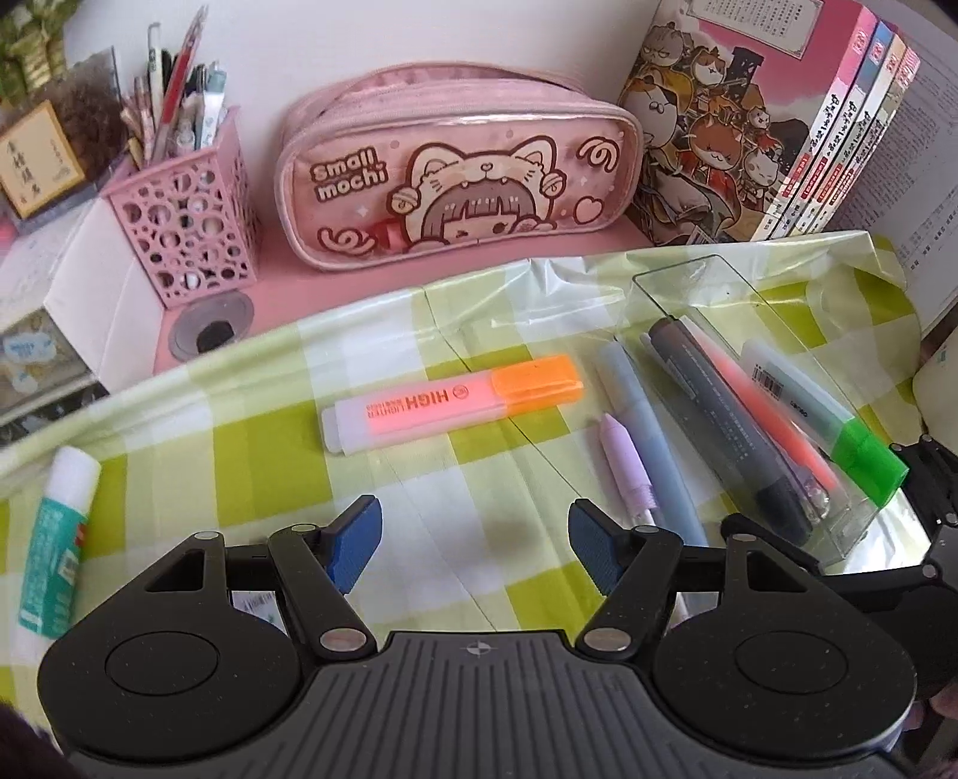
To line the blue pen at <650, 432> up horizontally with the orange highlighter at <455, 405> in the image, which way should it slide, right or left?
A: left B: right
-> A: left
Which way should I slide the crop box to centre the pink pen holder at <189, 234>, left or right?
A: right B: left
-> B: left
A list of the two items meant to run from left to right was accidentally written right to left. Which item heads that mistaken list, the lilac pen at <626, 462> or the orange highlighter at <455, 405>?
A: the orange highlighter B: the lilac pen
-> B: the lilac pen
